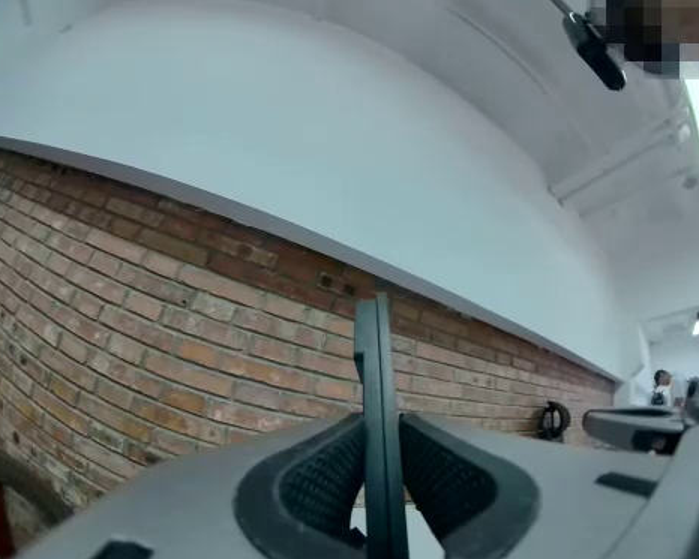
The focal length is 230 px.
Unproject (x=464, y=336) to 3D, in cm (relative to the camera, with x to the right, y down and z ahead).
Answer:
(43.4, 21.5, 76.9)

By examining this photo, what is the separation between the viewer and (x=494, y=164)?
1.092 metres

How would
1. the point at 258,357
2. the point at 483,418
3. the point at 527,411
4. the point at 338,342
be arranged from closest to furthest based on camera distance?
1. the point at 258,357
2. the point at 338,342
3. the point at 483,418
4. the point at 527,411

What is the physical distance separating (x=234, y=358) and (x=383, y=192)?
62.2cm

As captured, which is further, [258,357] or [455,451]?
[258,357]

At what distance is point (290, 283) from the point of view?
24.71 inches

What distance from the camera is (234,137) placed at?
0.564 metres

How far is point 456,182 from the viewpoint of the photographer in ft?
2.800

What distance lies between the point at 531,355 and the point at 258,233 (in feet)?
4.288

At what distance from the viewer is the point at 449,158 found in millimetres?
904

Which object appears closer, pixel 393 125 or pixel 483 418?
pixel 483 418

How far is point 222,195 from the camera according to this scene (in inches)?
19.65

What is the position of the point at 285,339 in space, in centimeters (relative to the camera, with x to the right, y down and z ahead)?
(-16.8, 15.5, 57.2)

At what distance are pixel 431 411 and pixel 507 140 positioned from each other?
1995mm

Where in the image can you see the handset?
[372, 364]

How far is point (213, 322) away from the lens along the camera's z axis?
527mm

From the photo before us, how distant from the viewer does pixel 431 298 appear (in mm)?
772

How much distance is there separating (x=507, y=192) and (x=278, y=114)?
116.1cm
